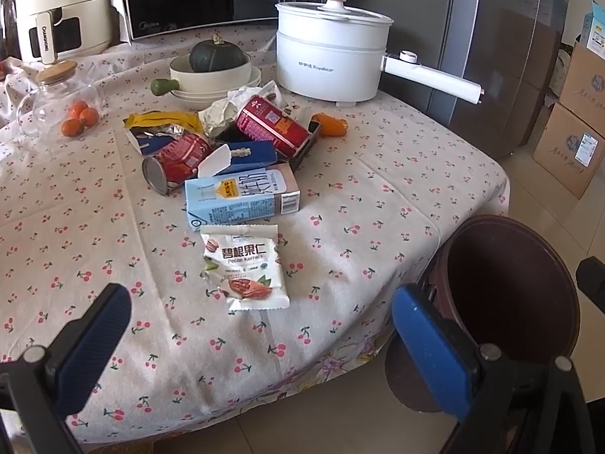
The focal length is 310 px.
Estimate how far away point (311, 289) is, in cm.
27.0
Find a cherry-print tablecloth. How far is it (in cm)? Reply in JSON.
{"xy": [72, 236], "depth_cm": 31.9}
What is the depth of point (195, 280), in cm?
28.6
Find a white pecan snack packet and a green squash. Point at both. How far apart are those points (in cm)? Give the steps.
White pecan snack packet: at (247, 269), depth: about 28.8 cm
Green squash: at (216, 66), depth: about 50.2 cm
Offset across the image: about 30.2 cm
Depth offset = 50.2 - 28.8 = 21.4 cm
Total distance = sqrt(offset across the image^2 + depth offset^2) = sqrt(30.2^2 + 21.4^2) = 37.0 cm
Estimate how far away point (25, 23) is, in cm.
46.3
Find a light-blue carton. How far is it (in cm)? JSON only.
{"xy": [241, 198], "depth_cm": 31.7}
